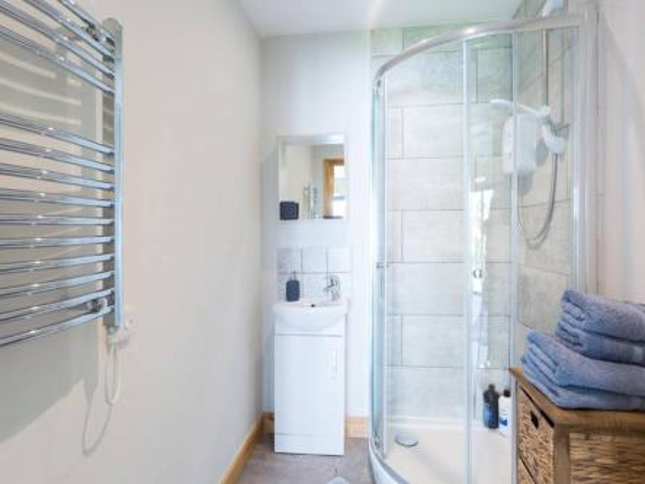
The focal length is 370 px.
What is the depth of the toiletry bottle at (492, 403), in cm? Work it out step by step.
Endpoints: (491, 383), (491, 429)
Physical size ≈ 26.4 cm
Apparent size = 429 − 383 = 46 px
Distance = focal length × physical size ÷ apparent size = 370 × 26.4 ÷ 46 = 212.3 cm
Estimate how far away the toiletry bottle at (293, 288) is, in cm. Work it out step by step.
Endpoints: (292, 271), (292, 302)
Physical size ≈ 19.8 cm
Apparent size = 302 − 271 = 31 px
Distance = focal length × physical size ÷ apparent size = 370 × 19.8 ÷ 31 = 236.3 cm
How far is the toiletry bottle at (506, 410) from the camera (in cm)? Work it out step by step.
Endpoints: (506, 388), (505, 436)
Physical size ≈ 26.8 cm
Apparent size = √((506 − 505)² + (436 − 388)²) = 48 px
Distance = focal length × physical size ÷ apparent size = 370 × 26.8 ÷ 48 = 206.6 cm
